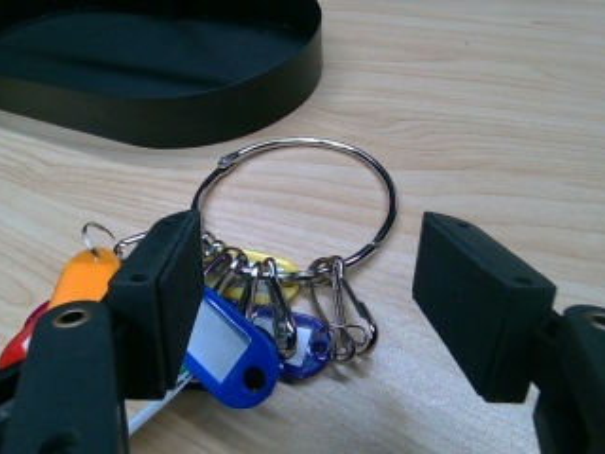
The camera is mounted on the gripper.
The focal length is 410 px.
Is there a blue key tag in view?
Yes, there is.
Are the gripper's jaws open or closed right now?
The gripper's jaws are open, with a wide gap between them.
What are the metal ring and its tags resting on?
They are resting on a light surface with a wood-grain pattern.
What is the distance between the camera and the tray wall at pixel (161, 118), in centimetres? Format: JSON
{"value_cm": 19.6}
